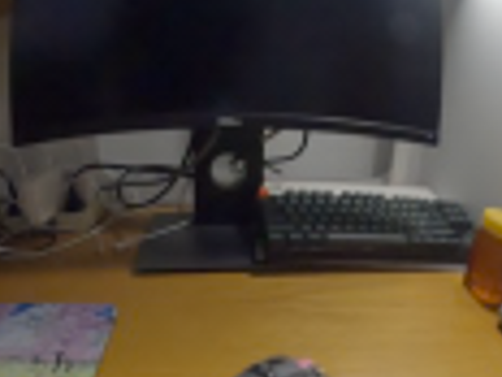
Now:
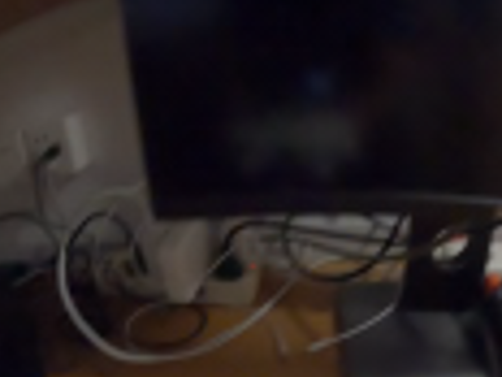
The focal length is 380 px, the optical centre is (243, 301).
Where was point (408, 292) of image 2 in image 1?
[197, 209]
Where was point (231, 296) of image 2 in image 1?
[74, 224]
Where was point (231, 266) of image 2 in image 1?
[76, 201]
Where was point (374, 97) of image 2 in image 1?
[132, 62]
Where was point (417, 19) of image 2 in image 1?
[163, 13]
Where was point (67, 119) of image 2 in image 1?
out of view
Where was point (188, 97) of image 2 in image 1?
[35, 73]
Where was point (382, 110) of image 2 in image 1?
[137, 69]
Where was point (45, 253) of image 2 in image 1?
out of view
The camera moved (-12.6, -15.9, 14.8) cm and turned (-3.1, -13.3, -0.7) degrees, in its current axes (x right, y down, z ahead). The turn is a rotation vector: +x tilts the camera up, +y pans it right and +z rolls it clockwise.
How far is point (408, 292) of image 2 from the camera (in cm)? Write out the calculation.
In image 1: (197, 209)
Lens distortion: too large to triangulate
Depth ≈ 40.4 cm
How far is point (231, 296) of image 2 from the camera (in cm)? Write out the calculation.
In image 1: (74, 224)
Lens distortion: too large to triangulate
Depth ≈ 48.2 cm
